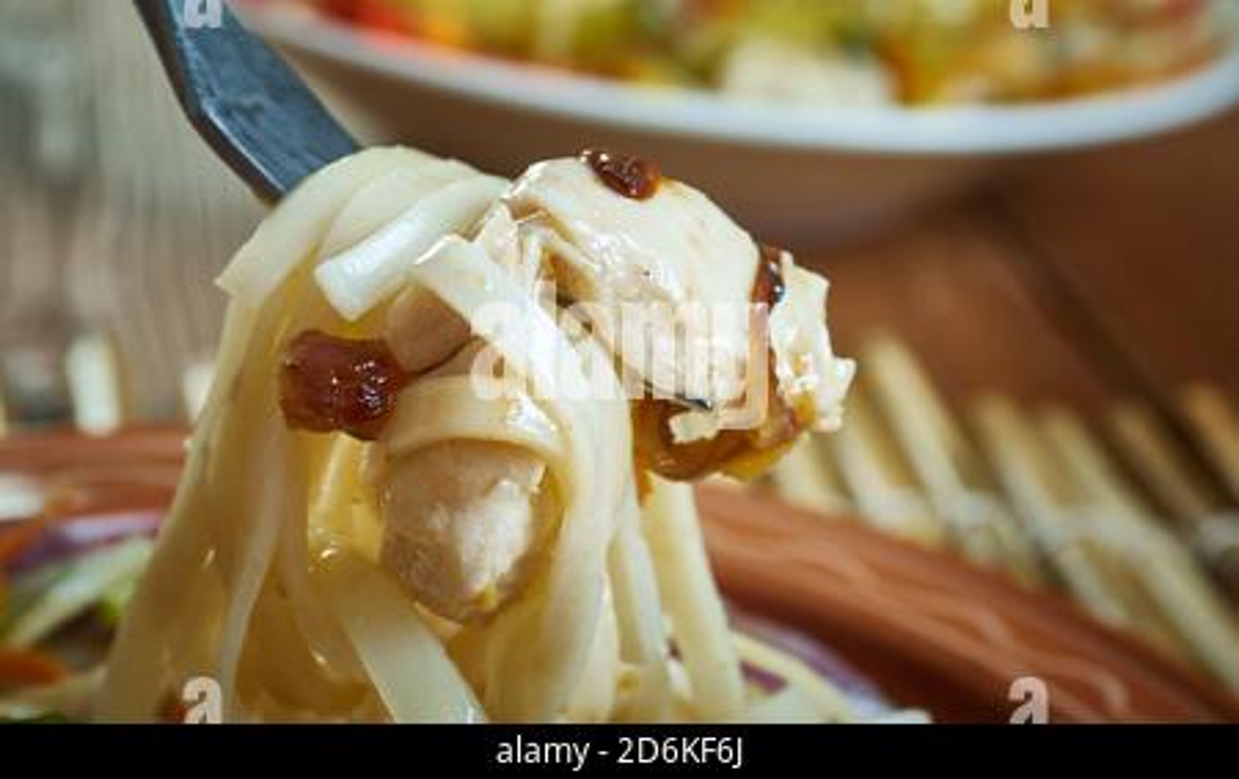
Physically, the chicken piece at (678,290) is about 0.043 meters in length.
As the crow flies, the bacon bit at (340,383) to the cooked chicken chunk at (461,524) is 0.021 meters.
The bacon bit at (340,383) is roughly 0.013 meters across.
